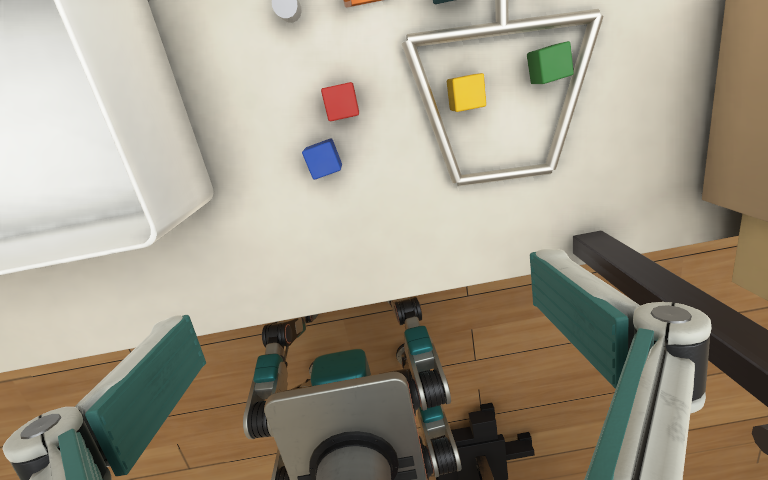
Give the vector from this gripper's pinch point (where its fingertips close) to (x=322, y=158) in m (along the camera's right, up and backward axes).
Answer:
(-0.051, 0.108, -0.213)

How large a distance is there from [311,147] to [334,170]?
3.1 cm

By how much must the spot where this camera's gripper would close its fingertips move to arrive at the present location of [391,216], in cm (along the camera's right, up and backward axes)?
(1.7, 5.5, -27.0)

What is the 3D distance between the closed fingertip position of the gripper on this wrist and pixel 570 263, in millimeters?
84

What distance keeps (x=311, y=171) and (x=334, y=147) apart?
0.03 metres

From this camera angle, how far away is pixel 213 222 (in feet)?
1.42

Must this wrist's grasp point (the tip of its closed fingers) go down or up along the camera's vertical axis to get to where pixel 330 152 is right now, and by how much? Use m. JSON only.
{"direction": "up", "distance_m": 0.114}

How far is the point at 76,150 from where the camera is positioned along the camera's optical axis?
0.39 metres

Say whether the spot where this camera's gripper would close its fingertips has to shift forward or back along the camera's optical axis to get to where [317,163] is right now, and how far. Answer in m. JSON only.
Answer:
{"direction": "forward", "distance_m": 0.215}

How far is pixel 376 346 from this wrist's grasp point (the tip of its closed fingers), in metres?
1.31

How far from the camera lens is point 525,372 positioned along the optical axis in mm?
1514

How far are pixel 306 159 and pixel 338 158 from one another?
33 mm

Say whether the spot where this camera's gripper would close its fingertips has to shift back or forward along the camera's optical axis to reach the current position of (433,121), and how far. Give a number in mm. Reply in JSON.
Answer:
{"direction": "forward", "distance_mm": 225}

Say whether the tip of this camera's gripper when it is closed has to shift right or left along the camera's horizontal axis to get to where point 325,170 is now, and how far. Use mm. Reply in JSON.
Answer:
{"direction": "left", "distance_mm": 49}

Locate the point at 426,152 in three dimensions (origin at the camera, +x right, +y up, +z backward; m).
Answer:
(0.045, 0.092, -0.416)

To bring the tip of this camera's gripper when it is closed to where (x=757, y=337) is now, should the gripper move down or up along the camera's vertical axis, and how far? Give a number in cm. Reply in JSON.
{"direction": "down", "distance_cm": 3.6}

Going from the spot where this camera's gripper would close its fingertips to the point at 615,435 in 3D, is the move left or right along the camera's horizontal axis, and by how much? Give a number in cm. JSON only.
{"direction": "right", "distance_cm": 5.2}

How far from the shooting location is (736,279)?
0.45m

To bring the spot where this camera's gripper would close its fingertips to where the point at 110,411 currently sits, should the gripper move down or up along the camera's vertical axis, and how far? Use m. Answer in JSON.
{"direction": "down", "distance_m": 0.021}

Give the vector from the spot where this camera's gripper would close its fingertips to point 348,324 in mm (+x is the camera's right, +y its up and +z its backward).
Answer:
(-117, -269, -1225)
